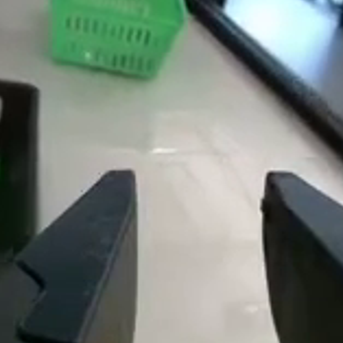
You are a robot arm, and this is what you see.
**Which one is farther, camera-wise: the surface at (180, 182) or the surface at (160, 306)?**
The surface at (180, 182).

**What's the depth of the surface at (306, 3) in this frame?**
Approximately 390.6 cm.

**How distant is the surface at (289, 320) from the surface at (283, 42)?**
Approximately 327.2 cm.

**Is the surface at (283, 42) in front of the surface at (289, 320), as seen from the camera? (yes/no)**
No.

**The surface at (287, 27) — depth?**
Approximately 348.1 cm.

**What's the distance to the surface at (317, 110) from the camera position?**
Approximately 57.9 cm.

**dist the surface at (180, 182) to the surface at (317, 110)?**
Approximately 18.1 cm.

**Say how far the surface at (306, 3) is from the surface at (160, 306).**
Approximately 377.1 cm.

